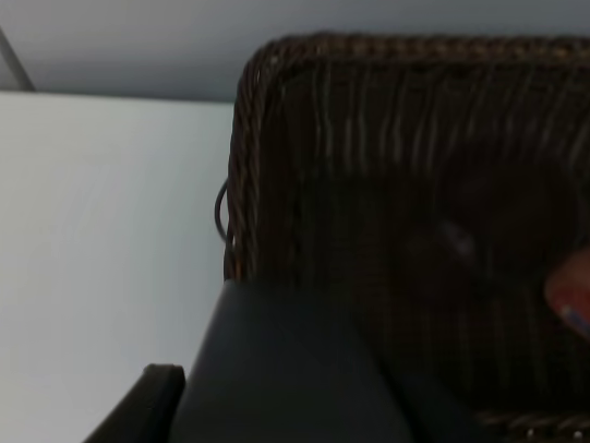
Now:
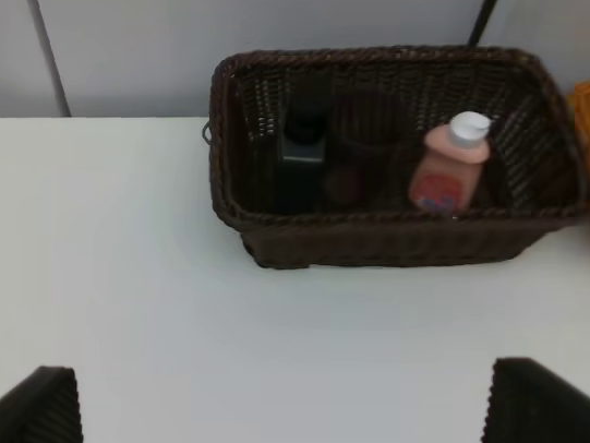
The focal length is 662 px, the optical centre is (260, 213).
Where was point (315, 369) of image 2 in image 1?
out of view
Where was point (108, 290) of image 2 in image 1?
[63, 418]
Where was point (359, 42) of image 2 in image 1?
[489, 6]
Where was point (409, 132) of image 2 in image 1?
[549, 158]
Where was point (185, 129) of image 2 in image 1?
[196, 130]
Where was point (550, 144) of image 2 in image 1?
out of view
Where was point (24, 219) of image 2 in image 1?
out of view
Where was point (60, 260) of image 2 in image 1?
out of view
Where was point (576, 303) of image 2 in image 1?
out of view
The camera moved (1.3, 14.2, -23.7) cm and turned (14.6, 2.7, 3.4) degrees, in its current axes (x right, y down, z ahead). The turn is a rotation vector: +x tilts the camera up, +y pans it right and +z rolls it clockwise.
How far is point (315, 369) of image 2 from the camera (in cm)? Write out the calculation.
Same point in image 1: out of view, so can't triangulate
Depth ≈ 52.3 cm
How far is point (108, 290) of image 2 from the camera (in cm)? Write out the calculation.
Same point in image 1: (63, 418)
Lens distortion: small
Without the rotation = (63, 418) rotated by (-14.6, -2.7, -3.4) degrees = (21, 644)
Disparity in y = 644 - 290 = 354 px
Pixels from centre = 644 - 213 = 431 px
Depth = (focal length * move down - pixels from centre * move ahead) / disparity = (662 * 14.2 - 431 * (-23.7)) / 354 = (9400.4 - (-10214.7)) / 354 = 19615.1 / 354 = 55.4 cm
